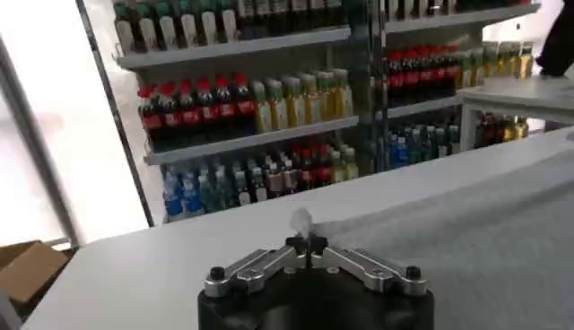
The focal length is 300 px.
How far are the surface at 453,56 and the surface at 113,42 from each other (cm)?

Approximately 143.5 cm.

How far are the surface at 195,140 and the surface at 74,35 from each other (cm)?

Approximately 97.3 cm.

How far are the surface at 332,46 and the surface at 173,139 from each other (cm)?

Approximately 93.1 cm.

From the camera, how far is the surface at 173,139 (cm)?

Approximately 116.1 cm.

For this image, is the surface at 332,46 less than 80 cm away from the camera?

No.

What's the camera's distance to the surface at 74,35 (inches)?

Approximately 58.7 in.

